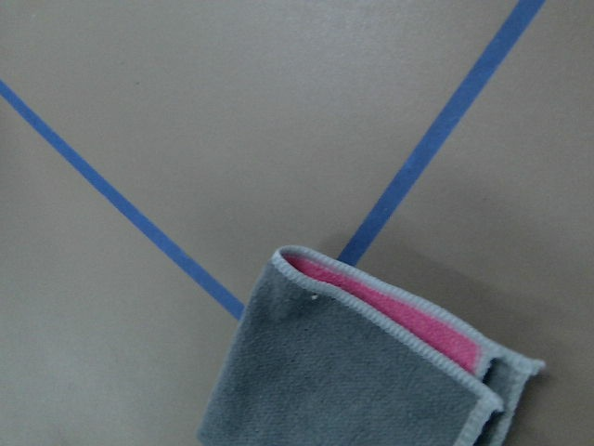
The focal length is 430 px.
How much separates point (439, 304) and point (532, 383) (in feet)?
0.170

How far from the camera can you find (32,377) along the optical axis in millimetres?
325

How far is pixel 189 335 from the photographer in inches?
10.56

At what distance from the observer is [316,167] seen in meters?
0.238

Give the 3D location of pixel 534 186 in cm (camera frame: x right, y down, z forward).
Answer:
(10.9, -1.6, 19.6)

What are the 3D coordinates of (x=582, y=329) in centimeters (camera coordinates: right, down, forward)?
(12.5, 4.7, 18.7)

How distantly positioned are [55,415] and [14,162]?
7.79 inches

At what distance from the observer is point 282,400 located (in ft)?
0.707

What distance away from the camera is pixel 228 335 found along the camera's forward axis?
25.7cm

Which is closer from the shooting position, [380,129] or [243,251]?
[380,129]

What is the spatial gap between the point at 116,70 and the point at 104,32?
0.032m

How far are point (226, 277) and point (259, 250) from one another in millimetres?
28

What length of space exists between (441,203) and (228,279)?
12.9 centimetres

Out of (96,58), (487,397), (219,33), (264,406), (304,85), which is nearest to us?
(487,397)

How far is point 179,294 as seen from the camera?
27.2cm

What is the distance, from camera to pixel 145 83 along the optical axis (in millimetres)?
289

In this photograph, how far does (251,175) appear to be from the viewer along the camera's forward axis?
254 mm

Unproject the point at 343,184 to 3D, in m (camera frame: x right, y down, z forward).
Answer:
(0.025, -0.020, 0.232)

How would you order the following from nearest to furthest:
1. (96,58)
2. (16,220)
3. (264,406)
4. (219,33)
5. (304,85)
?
1. (264,406)
2. (304,85)
3. (219,33)
4. (96,58)
5. (16,220)

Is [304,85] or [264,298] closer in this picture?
[264,298]

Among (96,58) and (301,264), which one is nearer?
(301,264)

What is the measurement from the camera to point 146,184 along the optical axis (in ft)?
0.938
